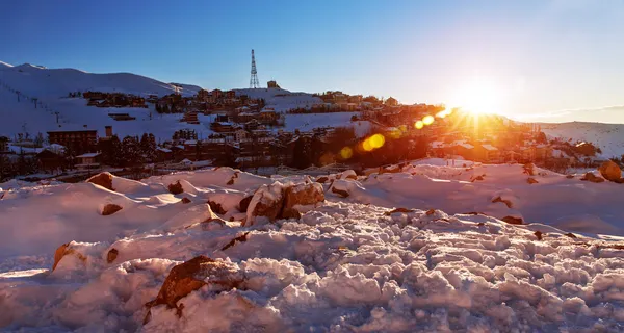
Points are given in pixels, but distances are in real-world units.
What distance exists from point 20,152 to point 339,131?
3504 centimetres

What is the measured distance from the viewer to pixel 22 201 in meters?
8.74

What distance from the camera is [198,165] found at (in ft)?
120

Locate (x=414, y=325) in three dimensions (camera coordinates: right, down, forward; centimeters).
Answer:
(80, 123, 306)

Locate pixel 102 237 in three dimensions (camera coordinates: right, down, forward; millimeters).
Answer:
(-4356, 1481, 8195)

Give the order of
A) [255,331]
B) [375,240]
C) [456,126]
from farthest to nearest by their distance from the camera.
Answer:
[456,126]
[375,240]
[255,331]

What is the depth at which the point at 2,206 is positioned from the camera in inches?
332

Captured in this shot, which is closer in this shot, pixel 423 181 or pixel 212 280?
pixel 212 280

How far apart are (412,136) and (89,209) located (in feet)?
150

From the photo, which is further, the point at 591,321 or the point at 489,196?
the point at 489,196

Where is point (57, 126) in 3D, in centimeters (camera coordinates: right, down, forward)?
(-4688, -738, 7269)

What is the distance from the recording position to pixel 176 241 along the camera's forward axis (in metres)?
5.13

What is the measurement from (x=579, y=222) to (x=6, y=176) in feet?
122

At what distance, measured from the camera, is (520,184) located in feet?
41.2

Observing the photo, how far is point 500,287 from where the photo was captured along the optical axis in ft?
11.8

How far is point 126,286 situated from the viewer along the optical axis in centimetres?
376

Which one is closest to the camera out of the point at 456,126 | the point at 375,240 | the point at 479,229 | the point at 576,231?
the point at 375,240

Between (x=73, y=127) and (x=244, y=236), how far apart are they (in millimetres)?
75772

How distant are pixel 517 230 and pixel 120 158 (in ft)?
117

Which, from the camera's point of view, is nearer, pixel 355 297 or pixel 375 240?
pixel 355 297

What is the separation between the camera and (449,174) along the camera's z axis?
15.9 m

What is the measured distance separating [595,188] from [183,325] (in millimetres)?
12454

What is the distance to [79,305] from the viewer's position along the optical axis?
3.50m
